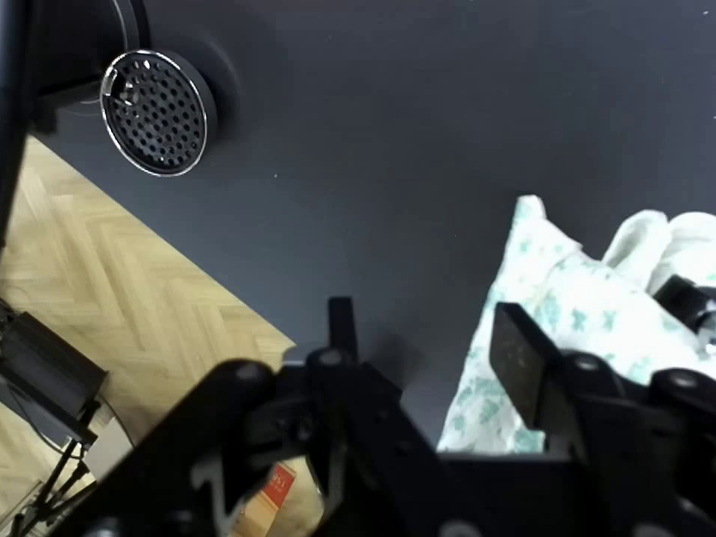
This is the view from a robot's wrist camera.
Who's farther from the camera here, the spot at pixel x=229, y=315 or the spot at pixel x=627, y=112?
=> The spot at pixel x=229, y=315
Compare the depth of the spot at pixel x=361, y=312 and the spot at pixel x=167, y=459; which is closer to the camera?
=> The spot at pixel x=167, y=459
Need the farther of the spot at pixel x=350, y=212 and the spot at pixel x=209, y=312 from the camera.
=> The spot at pixel x=209, y=312
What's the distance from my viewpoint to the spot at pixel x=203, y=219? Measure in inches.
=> Roughly 18.3 inches
